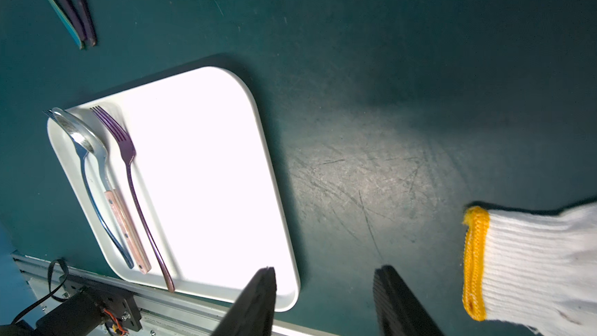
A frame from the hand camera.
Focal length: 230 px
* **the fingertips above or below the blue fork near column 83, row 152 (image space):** Below
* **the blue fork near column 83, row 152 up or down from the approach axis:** Down
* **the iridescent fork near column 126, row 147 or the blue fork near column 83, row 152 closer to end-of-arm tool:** The iridescent fork
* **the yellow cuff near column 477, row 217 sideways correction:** Right 9.5cm
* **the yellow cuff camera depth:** 14.7cm
